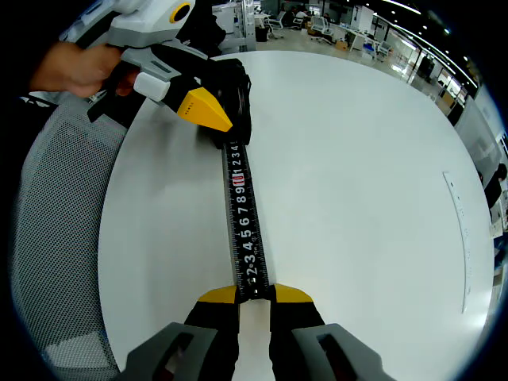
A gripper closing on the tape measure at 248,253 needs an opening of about 2cm.
